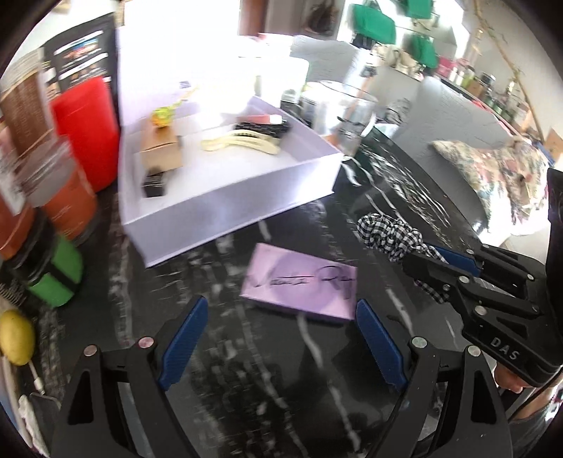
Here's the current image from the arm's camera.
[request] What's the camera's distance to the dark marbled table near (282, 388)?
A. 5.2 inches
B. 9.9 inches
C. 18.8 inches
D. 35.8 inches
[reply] A
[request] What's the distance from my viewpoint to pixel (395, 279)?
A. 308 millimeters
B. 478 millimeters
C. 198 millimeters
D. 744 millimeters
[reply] C
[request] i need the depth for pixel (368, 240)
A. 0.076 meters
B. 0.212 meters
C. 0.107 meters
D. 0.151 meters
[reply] D
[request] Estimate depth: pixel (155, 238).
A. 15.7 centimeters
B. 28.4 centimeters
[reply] A
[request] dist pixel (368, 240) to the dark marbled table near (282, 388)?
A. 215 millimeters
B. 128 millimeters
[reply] B
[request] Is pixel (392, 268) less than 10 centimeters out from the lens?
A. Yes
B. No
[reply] B
